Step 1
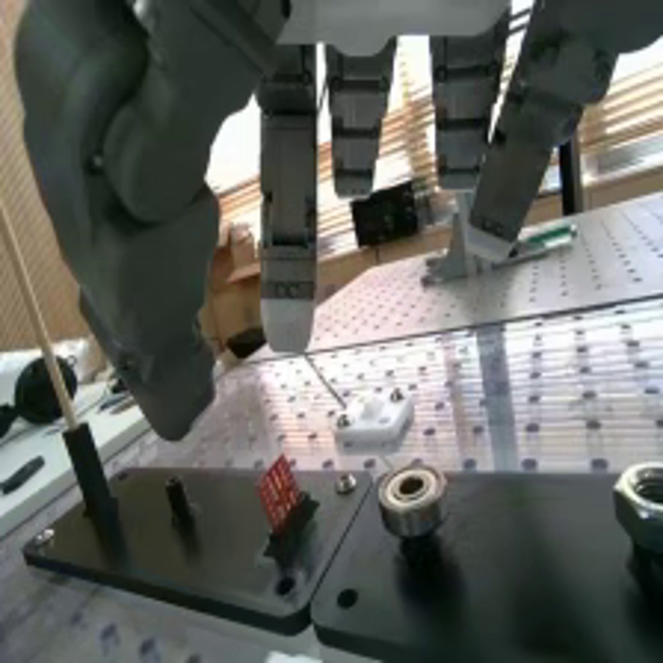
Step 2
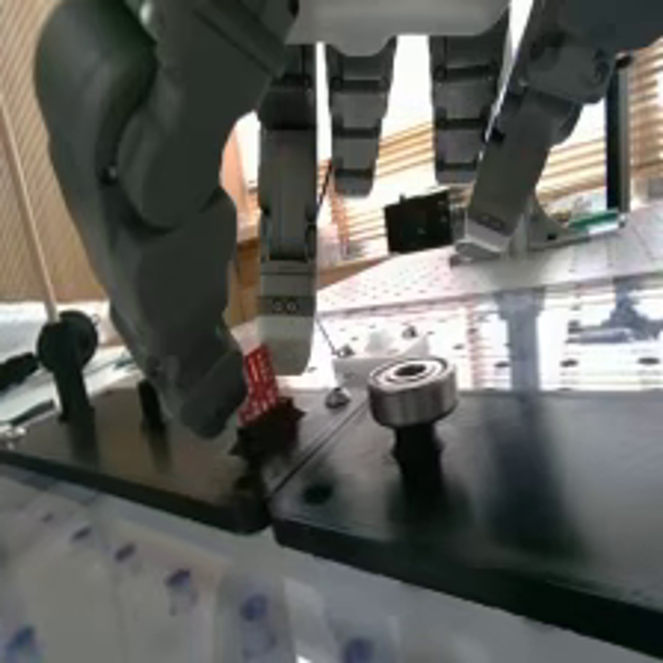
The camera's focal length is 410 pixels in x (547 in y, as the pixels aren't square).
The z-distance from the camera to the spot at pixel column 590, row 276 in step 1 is 35 cm.
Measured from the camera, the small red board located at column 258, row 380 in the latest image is 14 cm away.
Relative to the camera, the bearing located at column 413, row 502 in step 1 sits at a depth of 14 cm.
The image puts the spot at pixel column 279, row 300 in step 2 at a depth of 14 cm.
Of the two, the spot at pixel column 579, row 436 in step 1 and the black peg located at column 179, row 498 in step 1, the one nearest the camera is the spot at pixel column 579, row 436 in step 1.
